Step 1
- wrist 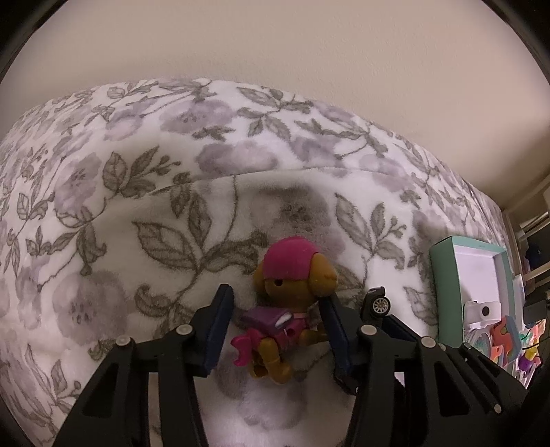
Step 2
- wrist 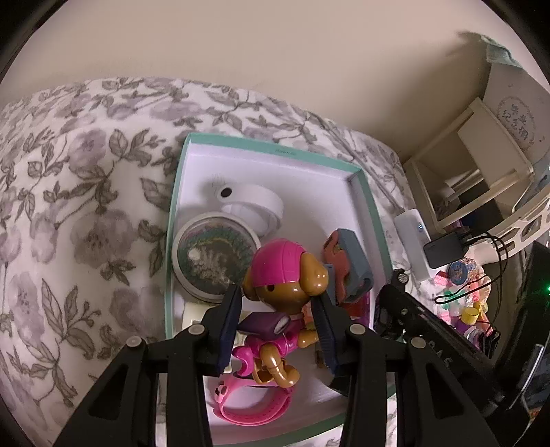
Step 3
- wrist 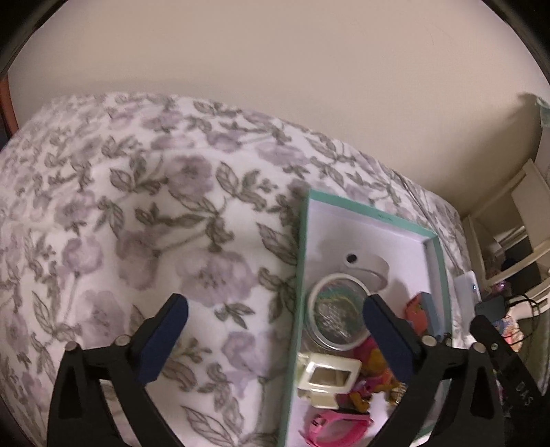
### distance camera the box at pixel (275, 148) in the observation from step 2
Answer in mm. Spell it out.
Two hundred twenty-seven millimetres.

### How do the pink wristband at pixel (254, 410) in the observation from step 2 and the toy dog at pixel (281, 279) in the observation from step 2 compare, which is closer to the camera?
The toy dog.

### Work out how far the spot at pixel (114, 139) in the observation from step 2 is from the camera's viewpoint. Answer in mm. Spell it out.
One hundred eighty-three millimetres.

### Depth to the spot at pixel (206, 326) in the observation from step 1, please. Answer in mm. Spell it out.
Eighty-one millimetres.

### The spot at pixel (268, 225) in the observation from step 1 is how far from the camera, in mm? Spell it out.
One hundred forty-six millimetres.

